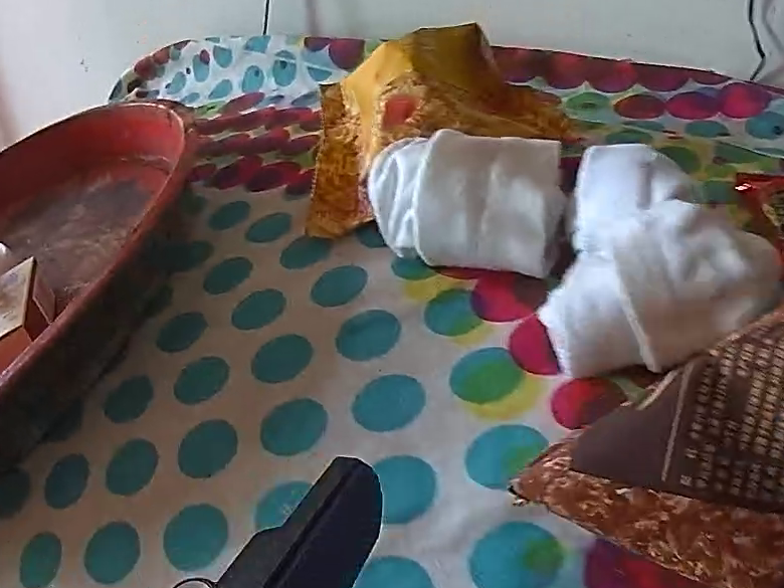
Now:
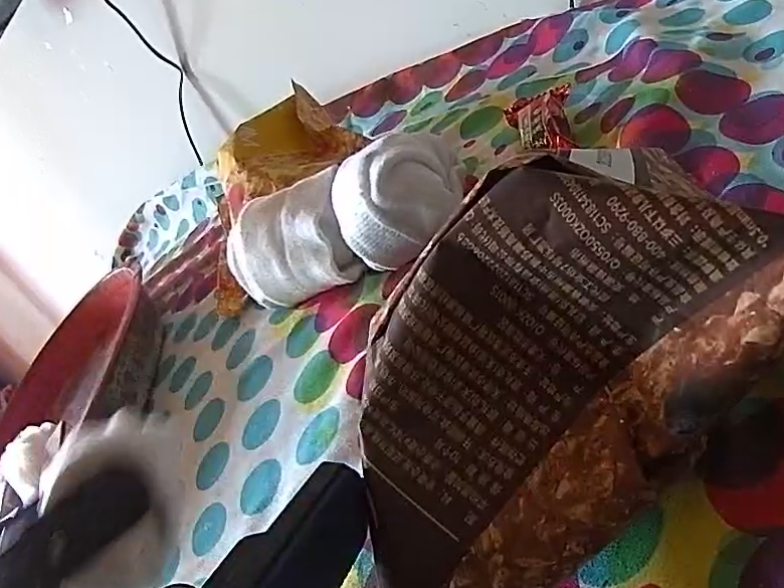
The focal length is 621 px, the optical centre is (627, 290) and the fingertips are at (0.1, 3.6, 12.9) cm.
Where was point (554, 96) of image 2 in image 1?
out of view
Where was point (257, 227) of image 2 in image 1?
[453, 168]
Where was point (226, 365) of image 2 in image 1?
[312, 296]
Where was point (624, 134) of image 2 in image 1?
out of view
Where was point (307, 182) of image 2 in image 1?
[522, 144]
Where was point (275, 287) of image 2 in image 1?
[441, 244]
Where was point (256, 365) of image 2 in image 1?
[372, 319]
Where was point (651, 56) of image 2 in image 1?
out of view
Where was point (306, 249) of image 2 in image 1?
[514, 222]
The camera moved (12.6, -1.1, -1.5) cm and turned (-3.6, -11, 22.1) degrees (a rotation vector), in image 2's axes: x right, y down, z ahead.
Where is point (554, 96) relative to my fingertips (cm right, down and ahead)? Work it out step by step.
Match in image 1: out of view, so can't triangulate
Depth by eye ≈ 25.6 cm
Right of the camera ≈ -3.2 cm
Down from the camera ≈ -8.3 cm
Offset = (right, down, depth) - fingertips = (-3.2, -8.3, 25.6) - (0.1, 3.6, 12.9) = (-3.3, -11.9, 12.7) cm
Between the fingers? no
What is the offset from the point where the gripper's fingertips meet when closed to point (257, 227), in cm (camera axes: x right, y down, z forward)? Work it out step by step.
Match in image 1: (453, 168)
Lens distortion: too large to triangulate
Depth by eye ≈ 23.6 cm
Right of the camera ≈ -16.2 cm
Down from the camera ≈ -2.7 cm
Offset = (right, down, depth) - fingertips = (-16.2, -2.7, 23.6) - (0.1, 3.6, 12.9) = (-16.3, -6.3, 10.7) cm
Between the fingers? no
